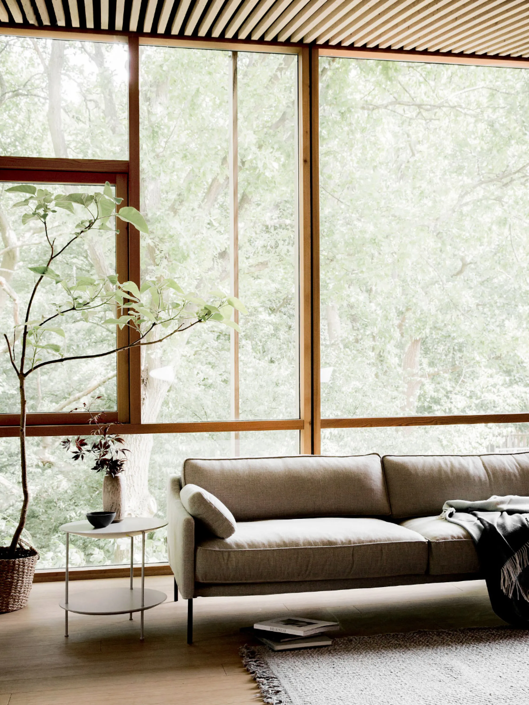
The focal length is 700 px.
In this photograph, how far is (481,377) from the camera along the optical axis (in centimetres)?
457

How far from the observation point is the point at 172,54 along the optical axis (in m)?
4.18

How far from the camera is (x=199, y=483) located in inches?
138

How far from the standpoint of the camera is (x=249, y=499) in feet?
11.6

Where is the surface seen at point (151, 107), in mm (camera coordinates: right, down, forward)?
(-671, -1450, 4125)

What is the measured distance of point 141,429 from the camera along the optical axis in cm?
407

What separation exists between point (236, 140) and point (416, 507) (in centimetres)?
239

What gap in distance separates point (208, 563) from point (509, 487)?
182 centimetres

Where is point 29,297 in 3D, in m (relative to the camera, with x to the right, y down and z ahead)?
(-1.33, -0.31, 3.95)

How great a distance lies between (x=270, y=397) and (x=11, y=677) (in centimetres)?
214

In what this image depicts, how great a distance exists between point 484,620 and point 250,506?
1231 millimetres

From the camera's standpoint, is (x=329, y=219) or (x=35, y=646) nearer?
(x=35, y=646)

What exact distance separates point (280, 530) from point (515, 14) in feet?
10.6

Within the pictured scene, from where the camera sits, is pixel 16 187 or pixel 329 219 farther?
pixel 329 219

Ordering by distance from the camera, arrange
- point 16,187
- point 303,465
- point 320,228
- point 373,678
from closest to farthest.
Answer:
point 373,678 < point 16,187 < point 303,465 < point 320,228

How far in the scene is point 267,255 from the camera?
432cm

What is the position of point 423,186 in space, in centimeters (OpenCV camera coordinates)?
(102, -107, 447)

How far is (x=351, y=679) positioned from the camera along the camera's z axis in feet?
8.57

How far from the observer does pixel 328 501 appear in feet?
11.8

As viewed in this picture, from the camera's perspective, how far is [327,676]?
8.65 ft

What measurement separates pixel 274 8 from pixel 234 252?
1375 mm

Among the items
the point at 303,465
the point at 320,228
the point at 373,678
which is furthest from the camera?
the point at 320,228
